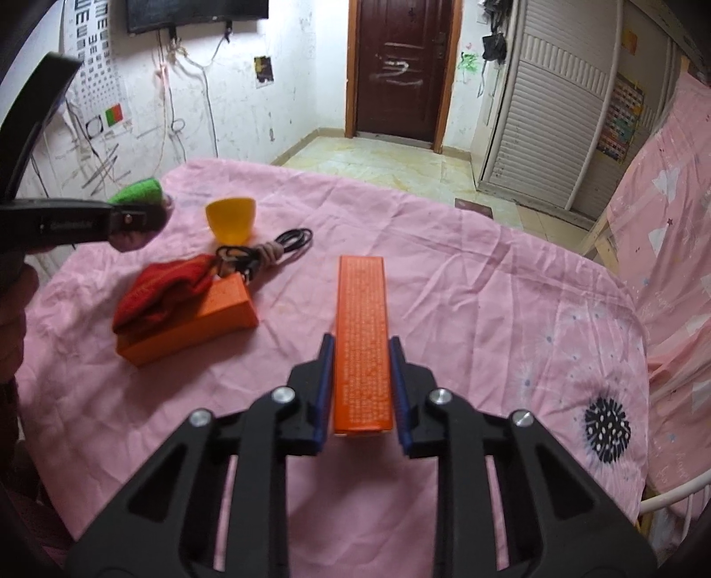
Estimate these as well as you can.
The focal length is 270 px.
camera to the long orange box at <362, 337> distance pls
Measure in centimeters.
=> 11.7 cm
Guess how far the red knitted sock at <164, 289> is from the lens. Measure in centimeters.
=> 11.5 cm
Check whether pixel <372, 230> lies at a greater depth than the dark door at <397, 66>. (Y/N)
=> N
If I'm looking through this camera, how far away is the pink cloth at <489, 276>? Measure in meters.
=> 0.181 m
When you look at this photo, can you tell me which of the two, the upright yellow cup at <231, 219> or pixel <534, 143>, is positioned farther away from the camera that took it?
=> pixel <534, 143>
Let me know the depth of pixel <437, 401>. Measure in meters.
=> 0.074 m
